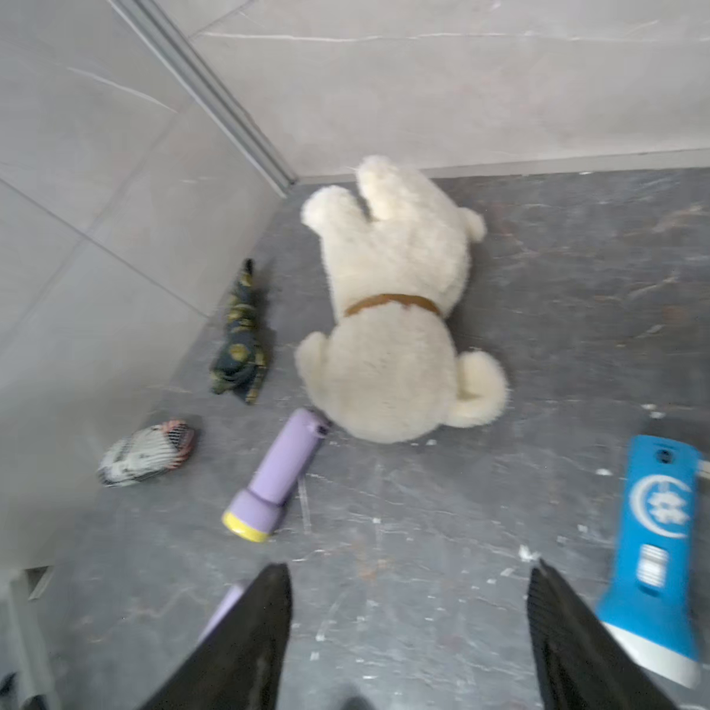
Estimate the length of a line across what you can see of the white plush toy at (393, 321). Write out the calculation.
Real span ≈ 23.5 cm
Edges: (370, 157), (410, 438)
Apparent span = √((410 − 370)² + (438 − 157)²) = 284 px
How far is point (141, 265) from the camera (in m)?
0.627
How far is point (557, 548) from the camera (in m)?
0.266
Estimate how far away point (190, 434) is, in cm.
51.9
